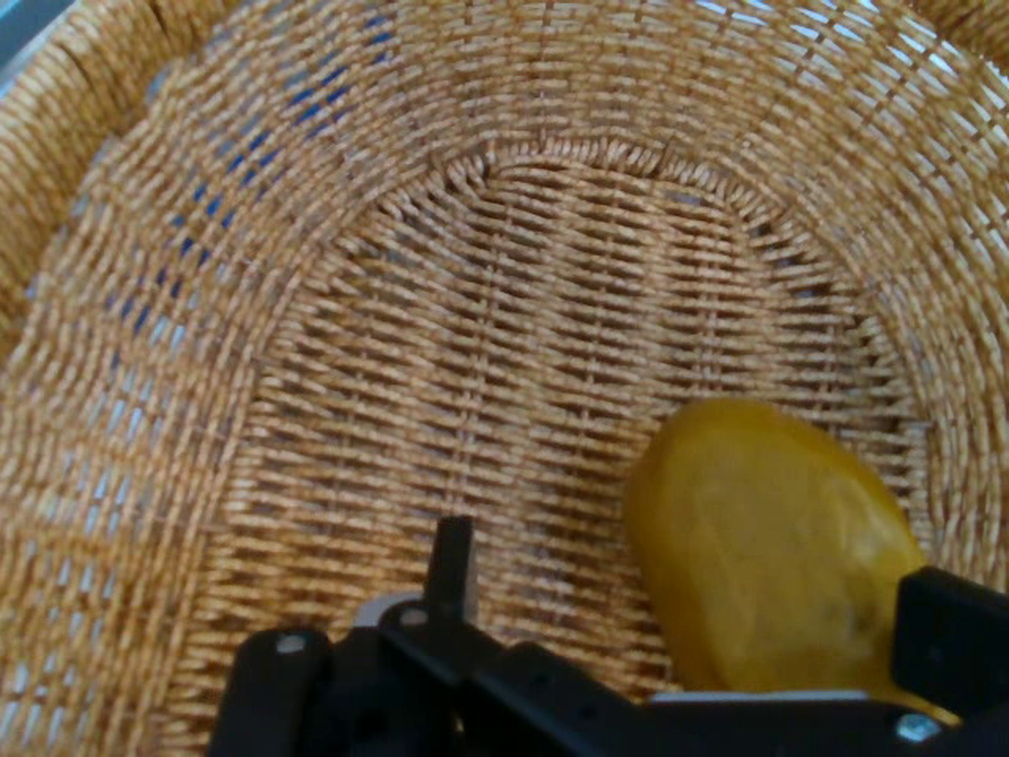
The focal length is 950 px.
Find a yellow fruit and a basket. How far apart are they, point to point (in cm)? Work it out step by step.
Yellow fruit: at (776, 548), depth ≈ 18.4 cm
Basket: at (358, 272), depth ≈ 24.7 cm
Difference across the image ≈ 10.8 cm
Depth difference = 24.7 - 18.4 = 6.3 cm
Total distance = √(difference across the image² + depth difference²) = √(10.8² + 6.3²) = 12.5 cm
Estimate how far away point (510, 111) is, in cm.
25.9
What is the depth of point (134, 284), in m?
0.212
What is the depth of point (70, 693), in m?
0.200
